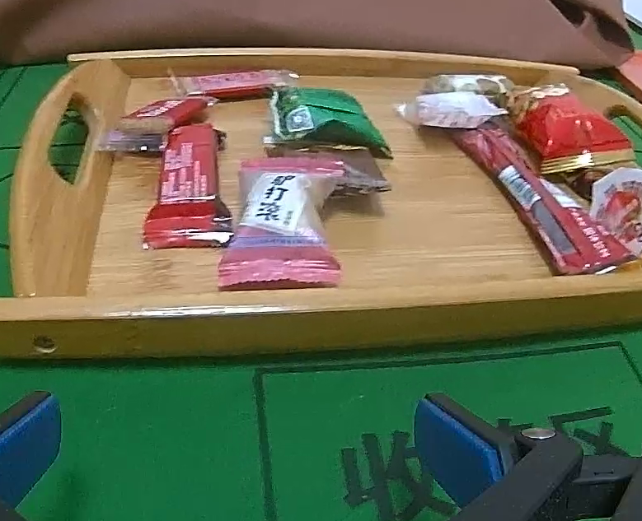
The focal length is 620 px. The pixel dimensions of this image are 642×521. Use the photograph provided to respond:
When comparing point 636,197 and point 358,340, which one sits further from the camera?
point 636,197

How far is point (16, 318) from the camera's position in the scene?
0.19 meters

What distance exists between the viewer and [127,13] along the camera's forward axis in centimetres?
42.3

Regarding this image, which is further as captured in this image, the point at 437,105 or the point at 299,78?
the point at 299,78

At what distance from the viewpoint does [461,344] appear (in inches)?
9.38

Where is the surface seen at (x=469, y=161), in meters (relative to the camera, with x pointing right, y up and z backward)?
(0.084, 0.055, -0.335)

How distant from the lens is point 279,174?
0.825 ft

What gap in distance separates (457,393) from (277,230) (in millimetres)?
91

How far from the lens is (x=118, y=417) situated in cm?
19.5

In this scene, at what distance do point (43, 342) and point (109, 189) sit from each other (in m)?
0.10

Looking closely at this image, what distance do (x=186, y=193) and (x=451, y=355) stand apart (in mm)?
129

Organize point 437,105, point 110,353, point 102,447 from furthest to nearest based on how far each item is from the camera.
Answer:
point 437,105
point 110,353
point 102,447

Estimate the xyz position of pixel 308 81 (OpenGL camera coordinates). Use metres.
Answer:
(-0.007, 0.121, -0.404)

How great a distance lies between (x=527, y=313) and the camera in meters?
0.23

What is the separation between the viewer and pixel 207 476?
18.3cm

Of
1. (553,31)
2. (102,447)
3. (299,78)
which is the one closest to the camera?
(102,447)

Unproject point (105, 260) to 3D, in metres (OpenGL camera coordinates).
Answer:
(-0.088, 0.000, -0.243)

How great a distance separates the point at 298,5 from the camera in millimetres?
452

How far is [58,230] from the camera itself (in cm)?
23.1

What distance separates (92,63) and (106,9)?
0.331ft

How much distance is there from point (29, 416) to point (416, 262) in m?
0.18

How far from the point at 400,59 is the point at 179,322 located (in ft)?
0.94

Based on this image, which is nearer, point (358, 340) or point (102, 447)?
point (102, 447)
